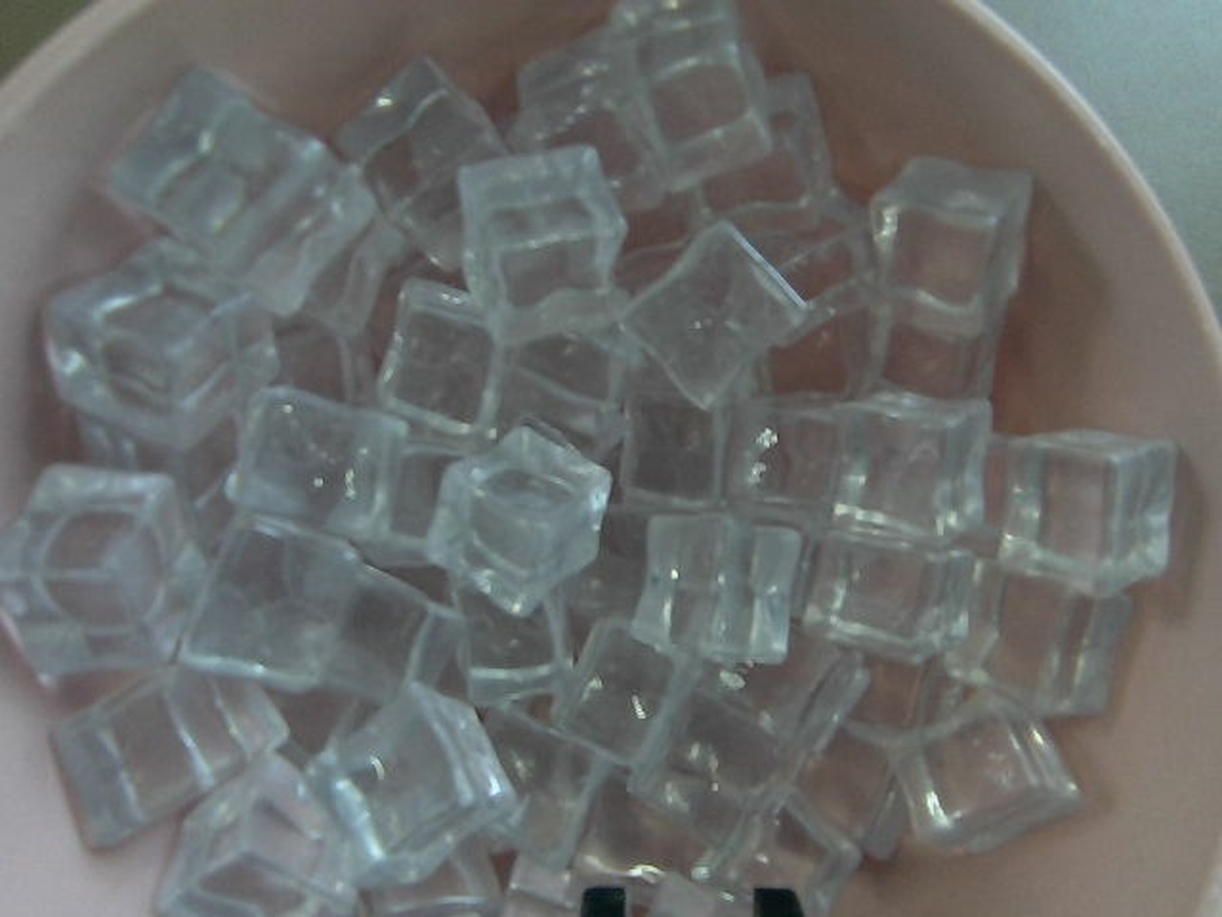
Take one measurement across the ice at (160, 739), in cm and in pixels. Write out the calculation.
True span ≈ 2.0 cm
Endpoints: (130, 687), (194, 799)
Apparent span = √((194 - 130)² + (799 - 687)²) = 129 px
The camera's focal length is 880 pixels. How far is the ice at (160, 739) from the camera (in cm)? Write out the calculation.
Depth = focal length × true span / apparent span = 880 × 2.0 / 129 = 13.6 cm
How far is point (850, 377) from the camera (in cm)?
17.3
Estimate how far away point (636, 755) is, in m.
0.165
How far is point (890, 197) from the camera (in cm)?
15.7
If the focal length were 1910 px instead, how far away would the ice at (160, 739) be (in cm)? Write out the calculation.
Depth = focal length × true span / apparent span = 1910 × 2.0 / 129 = 29.6 cm
